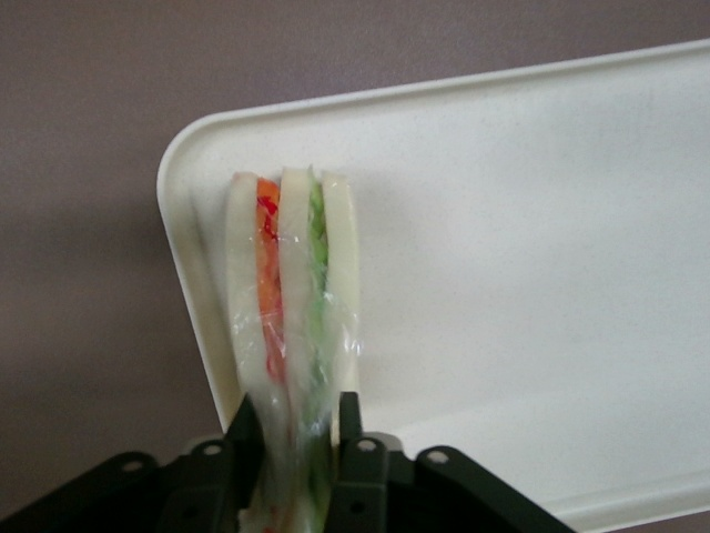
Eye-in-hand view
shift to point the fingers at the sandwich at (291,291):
0.011m to the left, then 0.048m up
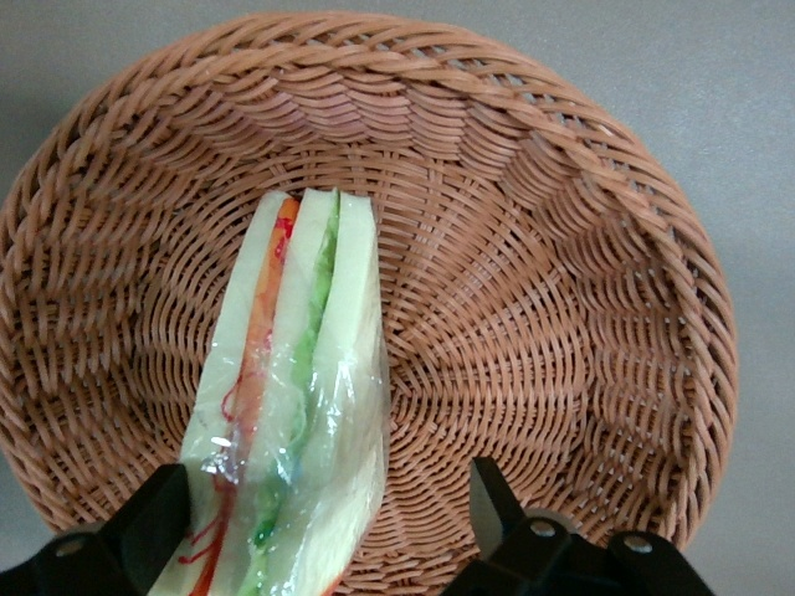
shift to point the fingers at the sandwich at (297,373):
0.020m to the left, then 0.033m up
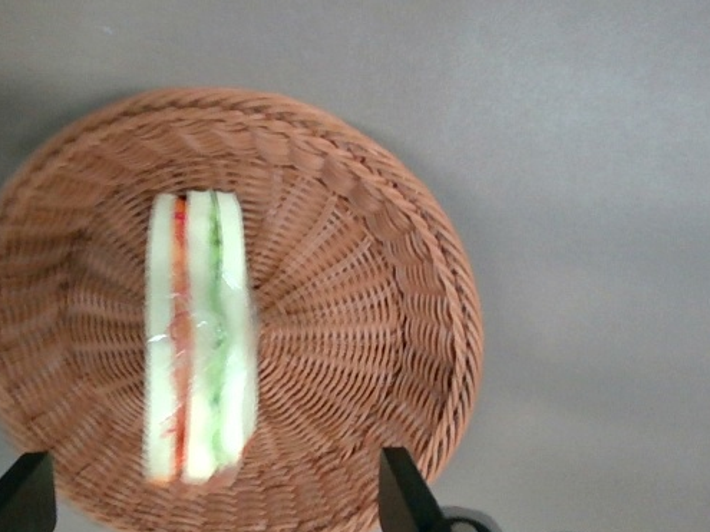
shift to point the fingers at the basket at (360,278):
0.054m to the right, then 0.019m up
